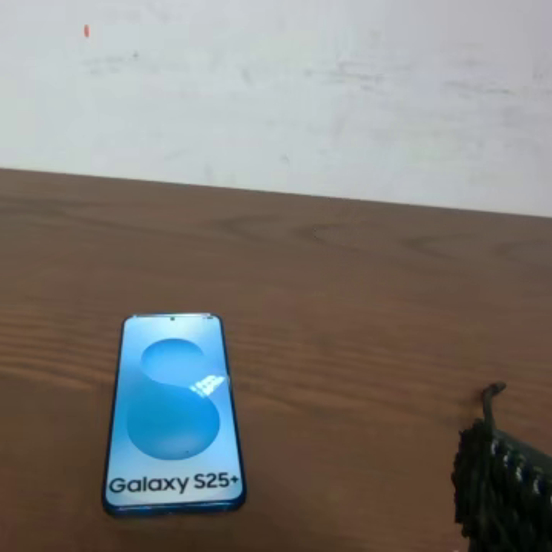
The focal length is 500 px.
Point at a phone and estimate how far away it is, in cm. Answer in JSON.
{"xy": [174, 468], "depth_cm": 27.1}
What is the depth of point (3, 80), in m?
0.567
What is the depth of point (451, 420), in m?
0.320
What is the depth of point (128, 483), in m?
0.262
